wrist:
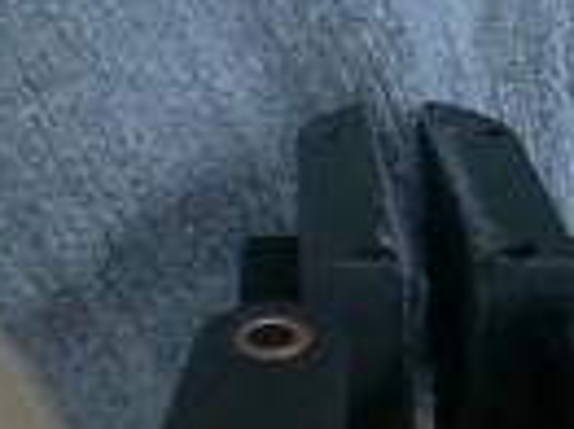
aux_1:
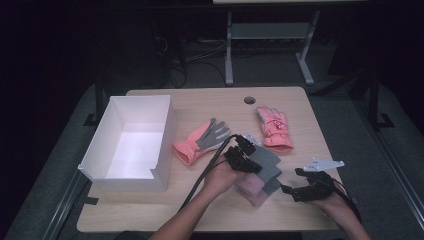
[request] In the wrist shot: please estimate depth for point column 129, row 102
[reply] 113 mm
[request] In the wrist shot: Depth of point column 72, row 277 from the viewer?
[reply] 113 mm
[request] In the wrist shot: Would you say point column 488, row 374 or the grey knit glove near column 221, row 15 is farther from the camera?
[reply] the grey knit glove near column 221, row 15
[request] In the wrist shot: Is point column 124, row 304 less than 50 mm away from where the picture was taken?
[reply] no
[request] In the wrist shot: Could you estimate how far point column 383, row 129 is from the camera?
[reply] 119 mm
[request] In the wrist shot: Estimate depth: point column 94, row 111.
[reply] 111 mm
